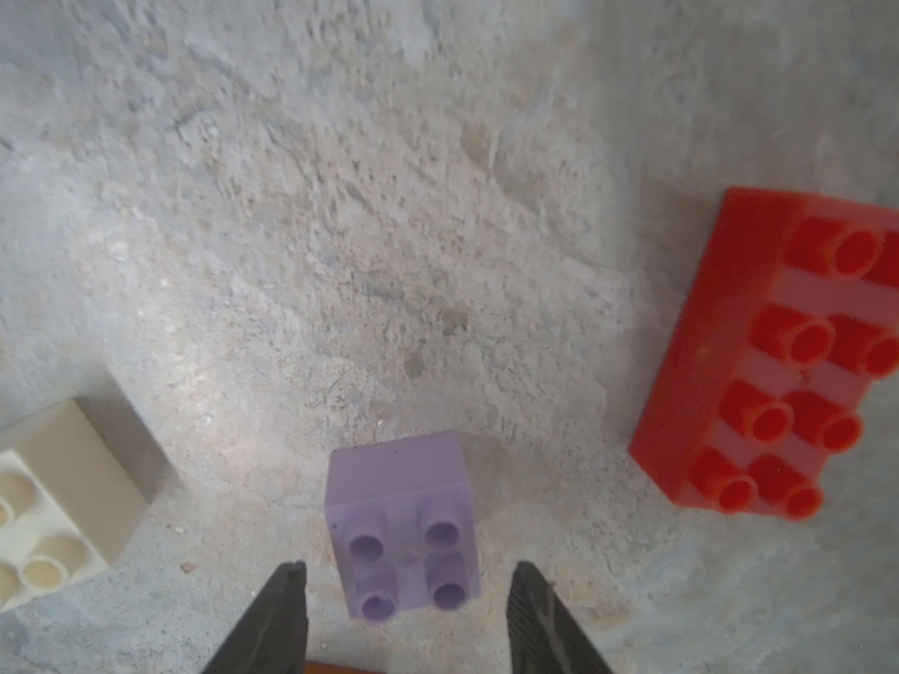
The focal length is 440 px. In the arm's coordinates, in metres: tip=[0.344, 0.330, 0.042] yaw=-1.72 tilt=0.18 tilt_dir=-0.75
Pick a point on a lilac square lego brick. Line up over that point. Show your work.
Lilac square lego brick: at (399, 527)
Going straight down, the gripper lands at: (403, 572)
Error right in the picture ≈ -0.001 m
Error up in the picture ≈ 0.011 m
Picture right, in the arm's axes = (cos(yaw), sin(yaw)) = (cos(-1.72), sin(-1.72)) = (-0.149, -0.989)
Picture up, in the arm's axes = (-sin(yaw), cos(yaw)) = (0.989, -0.149)
Move = error right × picture right + error up × picture up = -0.001 × (-0.149, -0.989) + 0.011 × (0.989, -0.149) = (0.011, -0.001) m
Goal = tip + move = (0.344, 0.330) + (0.011, -0.001) = (0.355, 0.329) m
Length of the move = √(0.011² + (-0.001)²) = 0.011 m
Already lined up (within 0.02 m)? 0.011 < 0.02, so yes
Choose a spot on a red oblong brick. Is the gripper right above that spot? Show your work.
Red oblong brick: at (787, 355)
Going straight down, the gripper lands at: (403, 572)
Error right in the picture ≈ 0.074 m
Error up in the picture ≈ 0.047 m
Picture right, in the arm's axes = (cos(yaw), sin(yaw)) = (cos(-1.72), sin(-1.72)) = (-0.149, -0.989)
Picture up, in the arm's axes = (-sin(yaw), cos(yaw)) = (0.989, -0.149)
Move = error right × picture right + error up × picture up = 0.074 × (-0.149, -0.989) + 0.047 × (0.989, -0.149) = (0.035, -0.080) m
Goal = tip + move = (0.344, 0.330) + (0.035, -0.080) = (0.379, 0.250) m
Length of the move = √(0.035² + (-0.080)²) = 0.087 m
Lined up (within 0.02 m)? 0.087 ≥ 0.02, so no
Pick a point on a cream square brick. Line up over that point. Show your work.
Cream square brick: at (13, 513)
Going straight down, the gripper lands at: (403, 572)
Error right in the picture ≈ -0.076 m
Error up in the picture ≈ 0.019 m
Picture right, in the arm's axes = (cos(yaw), sin(yaw)) = (cos(-1.72), sin(-1.72)) = (-0.149, -0.989)
Picture up, in the arm's axes = (-sin(yaw), cos(yaw)) = (0.989, -0.149)
Move = error right × picture right + error up × picture up = -0.076 × (-0.149, -0.989) + 0.019 × (0.989, -0.149) = (0.030, 0.072) m
Goal = tip + move = (0.344, 0.330) + (0.030, 0.072) = (0.374, 0.402) m
Length of the move = √(0.030² + 0.072²) = 0.078 m
Already lined up (within 0.02 m)? 0.078 ≥ 0.02, so no
